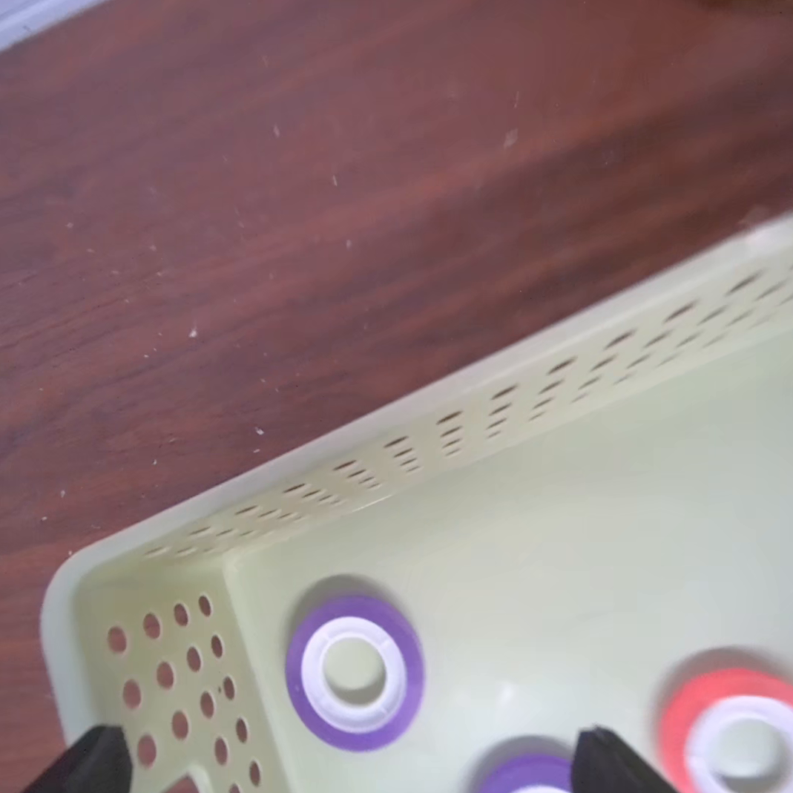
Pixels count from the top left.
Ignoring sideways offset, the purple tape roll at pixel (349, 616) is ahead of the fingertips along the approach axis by 8 cm.
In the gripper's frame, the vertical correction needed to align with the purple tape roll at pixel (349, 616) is 5 cm down.
